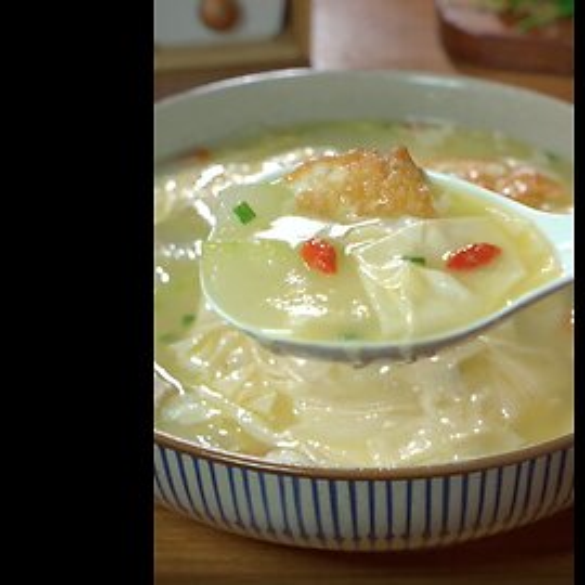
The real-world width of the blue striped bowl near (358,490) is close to 17 centimeters.
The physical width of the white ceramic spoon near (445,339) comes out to 9 centimeters.
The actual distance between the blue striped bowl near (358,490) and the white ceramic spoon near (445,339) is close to 7 centimeters.
